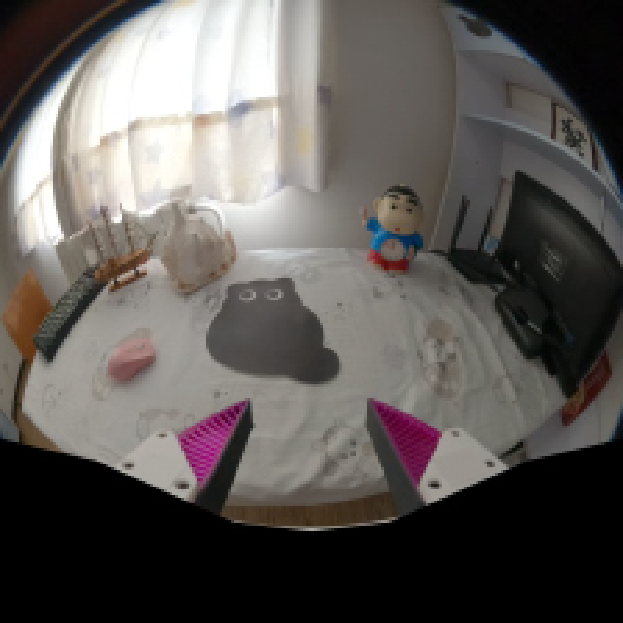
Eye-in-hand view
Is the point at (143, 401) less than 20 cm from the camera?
Nope.
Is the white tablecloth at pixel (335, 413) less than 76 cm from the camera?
Yep.
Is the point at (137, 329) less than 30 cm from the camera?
Nope.
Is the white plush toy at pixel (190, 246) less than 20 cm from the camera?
Nope.
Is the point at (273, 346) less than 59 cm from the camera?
Yep.
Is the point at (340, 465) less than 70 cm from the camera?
Yep.
